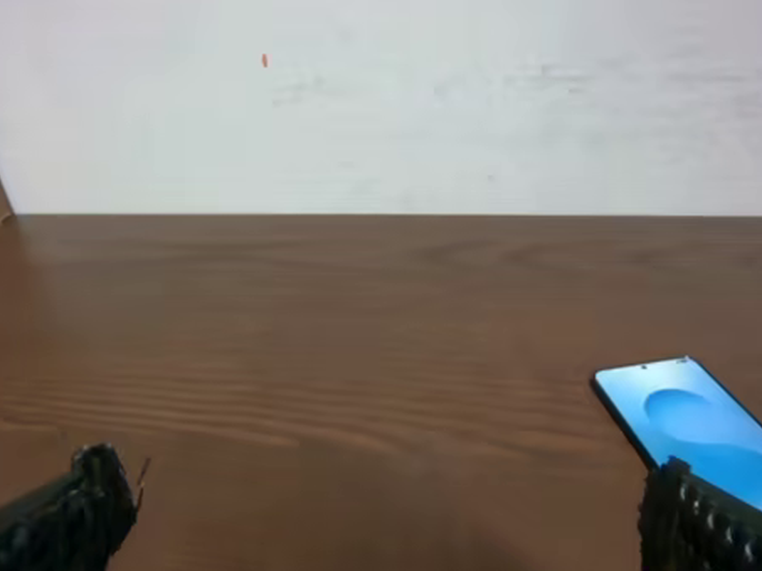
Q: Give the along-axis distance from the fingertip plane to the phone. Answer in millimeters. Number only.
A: 180
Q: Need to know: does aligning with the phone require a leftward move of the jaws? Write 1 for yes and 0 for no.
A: 0
